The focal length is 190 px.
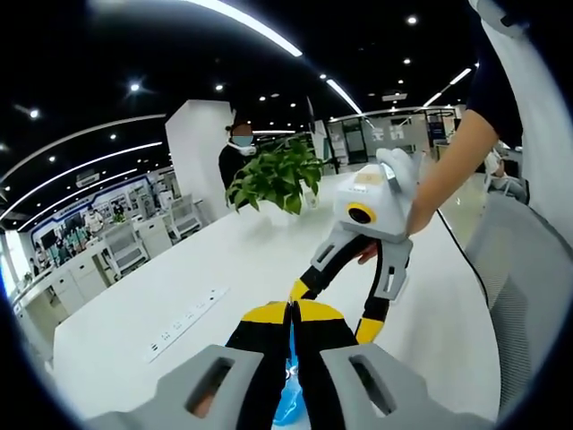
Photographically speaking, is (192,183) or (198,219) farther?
(192,183)

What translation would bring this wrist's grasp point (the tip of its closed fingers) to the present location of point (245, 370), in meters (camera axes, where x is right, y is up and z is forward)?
(-0.018, 0.008, -0.071)

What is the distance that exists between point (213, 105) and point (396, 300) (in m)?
3.909

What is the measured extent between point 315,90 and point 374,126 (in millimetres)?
2262

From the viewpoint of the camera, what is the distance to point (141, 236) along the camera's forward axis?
5.971ft

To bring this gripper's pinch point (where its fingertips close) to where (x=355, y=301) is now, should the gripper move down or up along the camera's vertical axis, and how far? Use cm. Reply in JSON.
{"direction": "down", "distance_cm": 10.1}

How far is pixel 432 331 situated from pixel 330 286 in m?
0.232

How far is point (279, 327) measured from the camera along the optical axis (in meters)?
0.078

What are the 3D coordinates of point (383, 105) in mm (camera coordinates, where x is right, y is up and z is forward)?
(2920, 3442, 4648)

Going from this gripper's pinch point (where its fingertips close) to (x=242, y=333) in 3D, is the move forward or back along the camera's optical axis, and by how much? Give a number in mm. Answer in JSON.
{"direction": "back", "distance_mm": 46}

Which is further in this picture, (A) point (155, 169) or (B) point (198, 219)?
(A) point (155, 169)

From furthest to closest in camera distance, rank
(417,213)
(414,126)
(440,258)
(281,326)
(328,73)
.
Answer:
(414,126)
(328,73)
(440,258)
(417,213)
(281,326)

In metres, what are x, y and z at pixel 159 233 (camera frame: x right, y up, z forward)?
(-1.715, -0.235, 2.054)

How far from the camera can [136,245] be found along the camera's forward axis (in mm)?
1673

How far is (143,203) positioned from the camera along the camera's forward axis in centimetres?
243.2

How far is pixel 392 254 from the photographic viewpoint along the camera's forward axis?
0.538 feet

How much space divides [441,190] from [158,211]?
3.445 m

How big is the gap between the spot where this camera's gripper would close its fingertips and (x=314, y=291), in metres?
0.089

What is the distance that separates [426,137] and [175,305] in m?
6.568

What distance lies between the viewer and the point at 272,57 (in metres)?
2.361

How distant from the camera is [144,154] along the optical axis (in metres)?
3.975

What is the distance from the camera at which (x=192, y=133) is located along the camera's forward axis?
106.47 inches

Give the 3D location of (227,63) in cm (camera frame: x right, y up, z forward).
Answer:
(-100.8, 246.3, 219.4)

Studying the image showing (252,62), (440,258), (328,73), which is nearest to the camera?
(440,258)

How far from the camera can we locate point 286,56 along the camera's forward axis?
7.907 ft

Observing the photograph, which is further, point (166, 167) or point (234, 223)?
point (166, 167)
